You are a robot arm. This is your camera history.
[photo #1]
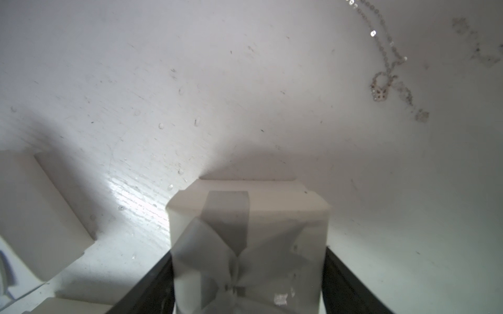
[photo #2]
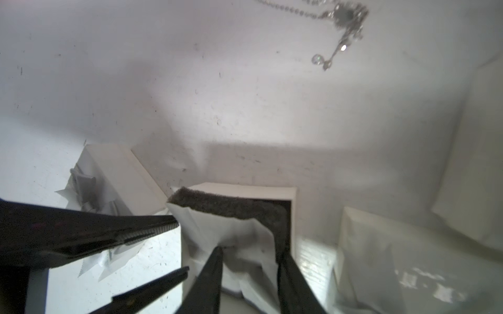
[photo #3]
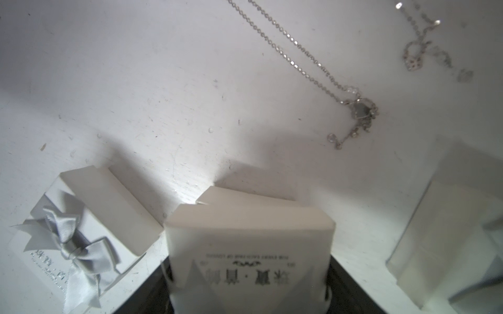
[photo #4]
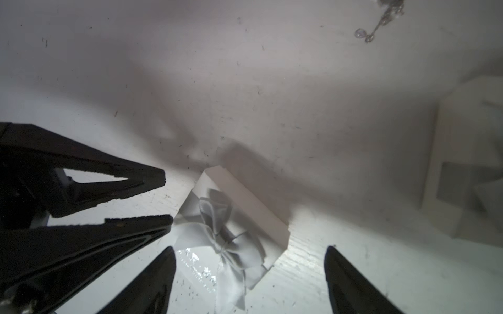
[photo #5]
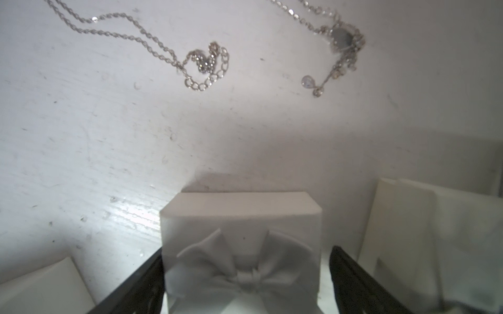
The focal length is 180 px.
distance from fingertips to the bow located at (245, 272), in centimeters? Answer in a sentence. The distance from the fingertips to the bow located at (245, 272) is 1.7 centimeters.
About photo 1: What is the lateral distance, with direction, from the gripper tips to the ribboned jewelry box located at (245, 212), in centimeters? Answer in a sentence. To be in line with the ribboned jewelry box located at (245, 212), the fingertips should slide 0.3 centimeters to the left.
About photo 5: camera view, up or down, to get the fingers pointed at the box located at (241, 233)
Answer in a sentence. Per the wrist feed, pointing the jaws at the box located at (241, 233) needs a move up.
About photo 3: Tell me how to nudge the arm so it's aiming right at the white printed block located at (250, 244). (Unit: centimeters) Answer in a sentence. For the TCP to aim directly at the white printed block located at (250, 244), the required in-plane correction is 0.0 centimeters to the left and 2.7 centimeters up.
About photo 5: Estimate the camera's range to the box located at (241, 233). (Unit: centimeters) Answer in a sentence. The distance between the camera and the box located at (241, 233) comes out to 7.9 centimeters.
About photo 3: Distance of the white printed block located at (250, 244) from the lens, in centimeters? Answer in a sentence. The photo places the white printed block located at (250, 244) at a depth of 7.0 centimeters.
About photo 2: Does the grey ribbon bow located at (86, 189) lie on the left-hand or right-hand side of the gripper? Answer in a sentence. The grey ribbon bow located at (86, 189) is positioned to the gripper's left.
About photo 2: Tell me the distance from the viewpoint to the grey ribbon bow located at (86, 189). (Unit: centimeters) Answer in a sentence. From the lens, the grey ribbon bow located at (86, 189) is about 13.1 centimeters away.
